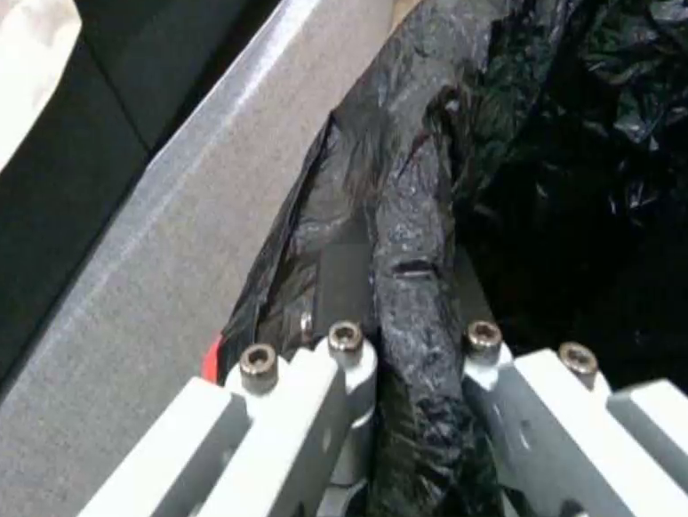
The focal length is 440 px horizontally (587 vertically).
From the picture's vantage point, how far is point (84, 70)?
1.097 ft

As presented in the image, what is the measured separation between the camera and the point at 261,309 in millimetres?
114

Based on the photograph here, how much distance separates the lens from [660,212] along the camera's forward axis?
0.596ft

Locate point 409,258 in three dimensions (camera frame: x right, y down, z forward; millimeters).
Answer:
(15, 0, 99)

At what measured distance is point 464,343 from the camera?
94mm

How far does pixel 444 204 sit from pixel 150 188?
0.35m

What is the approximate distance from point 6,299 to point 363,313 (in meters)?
0.31

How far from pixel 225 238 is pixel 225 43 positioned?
16.7 cm

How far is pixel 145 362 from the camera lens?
40.4 cm

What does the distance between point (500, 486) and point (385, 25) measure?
2.382 ft

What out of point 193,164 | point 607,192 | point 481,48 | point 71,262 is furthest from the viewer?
point 193,164

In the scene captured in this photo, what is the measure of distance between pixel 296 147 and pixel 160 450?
18.89 inches

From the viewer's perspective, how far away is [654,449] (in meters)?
0.07

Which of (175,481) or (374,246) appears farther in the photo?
(374,246)

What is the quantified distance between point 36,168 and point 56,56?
8.0 centimetres

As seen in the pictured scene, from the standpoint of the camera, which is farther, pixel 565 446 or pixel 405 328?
pixel 405 328

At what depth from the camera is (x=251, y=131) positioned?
0.46 m

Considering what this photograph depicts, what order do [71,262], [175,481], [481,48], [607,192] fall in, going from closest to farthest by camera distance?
1. [175,481]
2. [481,48]
3. [607,192]
4. [71,262]

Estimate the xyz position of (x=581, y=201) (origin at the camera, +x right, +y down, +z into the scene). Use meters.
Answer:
(0.103, -0.019, 0.185)

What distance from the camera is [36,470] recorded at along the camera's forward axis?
13.25 inches

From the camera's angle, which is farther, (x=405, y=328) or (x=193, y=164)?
(x=193, y=164)

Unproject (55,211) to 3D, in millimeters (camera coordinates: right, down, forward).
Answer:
(-217, -27, 323)

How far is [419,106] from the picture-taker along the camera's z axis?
0.374 feet
